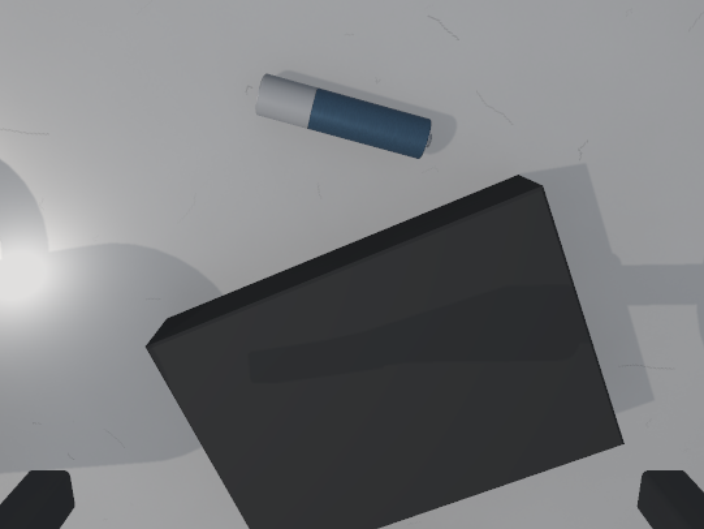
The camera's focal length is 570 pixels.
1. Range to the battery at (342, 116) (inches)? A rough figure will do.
Its depth is about 6 inches.
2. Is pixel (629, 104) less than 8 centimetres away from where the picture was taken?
No
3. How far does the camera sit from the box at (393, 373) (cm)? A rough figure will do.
Looks like 15 centimetres.
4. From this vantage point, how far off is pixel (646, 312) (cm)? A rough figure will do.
17 centimetres or so.
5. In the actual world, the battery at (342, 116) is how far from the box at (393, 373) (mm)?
Best guess: 67 millimetres.
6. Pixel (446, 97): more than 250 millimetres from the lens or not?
No
